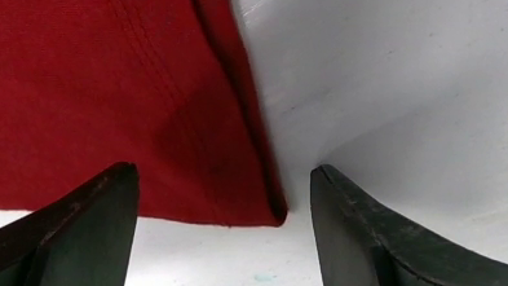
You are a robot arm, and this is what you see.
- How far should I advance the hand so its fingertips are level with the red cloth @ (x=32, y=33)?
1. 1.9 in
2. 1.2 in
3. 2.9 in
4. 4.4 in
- 2
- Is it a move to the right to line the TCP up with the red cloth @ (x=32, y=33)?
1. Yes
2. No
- 2
